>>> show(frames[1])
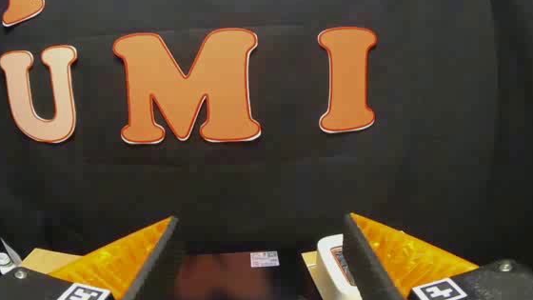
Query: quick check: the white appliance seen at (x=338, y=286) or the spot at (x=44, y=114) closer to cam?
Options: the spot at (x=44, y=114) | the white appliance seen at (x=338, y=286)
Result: the white appliance seen at (x=338, y=286)
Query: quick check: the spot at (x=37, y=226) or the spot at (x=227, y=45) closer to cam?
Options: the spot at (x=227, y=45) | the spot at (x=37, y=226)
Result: the spot at (x=227, y=45)
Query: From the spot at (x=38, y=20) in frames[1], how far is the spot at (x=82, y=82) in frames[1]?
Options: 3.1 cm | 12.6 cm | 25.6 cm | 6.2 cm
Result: 25.6 cm
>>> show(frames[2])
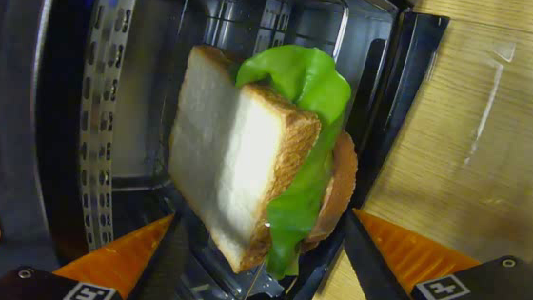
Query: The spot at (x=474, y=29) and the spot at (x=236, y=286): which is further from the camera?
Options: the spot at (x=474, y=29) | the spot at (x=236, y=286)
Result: the spot at (x=236, y=286)
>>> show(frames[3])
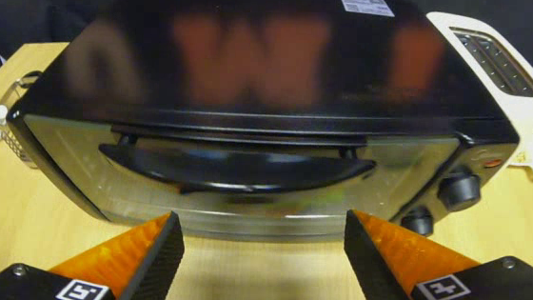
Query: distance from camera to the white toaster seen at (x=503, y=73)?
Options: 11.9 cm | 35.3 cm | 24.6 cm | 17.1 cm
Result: 24.6 cm
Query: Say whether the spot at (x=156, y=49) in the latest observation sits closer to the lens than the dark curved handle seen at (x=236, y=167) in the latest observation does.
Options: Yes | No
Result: No
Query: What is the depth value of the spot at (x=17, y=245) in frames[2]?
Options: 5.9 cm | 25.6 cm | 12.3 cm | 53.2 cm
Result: 53.2 cm
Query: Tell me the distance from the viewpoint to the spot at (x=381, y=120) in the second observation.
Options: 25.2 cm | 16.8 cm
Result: 16.8 cm
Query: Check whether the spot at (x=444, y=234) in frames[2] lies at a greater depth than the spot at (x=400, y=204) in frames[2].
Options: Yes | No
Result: No
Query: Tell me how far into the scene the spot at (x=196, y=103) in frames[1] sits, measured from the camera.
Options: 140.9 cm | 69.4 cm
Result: 69.4 cm
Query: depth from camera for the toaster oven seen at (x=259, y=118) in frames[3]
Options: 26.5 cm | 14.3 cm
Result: 14.3 cm
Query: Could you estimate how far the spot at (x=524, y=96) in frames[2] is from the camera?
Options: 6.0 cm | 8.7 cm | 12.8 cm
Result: 12.8 cm
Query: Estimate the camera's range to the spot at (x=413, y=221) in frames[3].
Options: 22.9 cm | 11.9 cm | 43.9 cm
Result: 22.9 cm
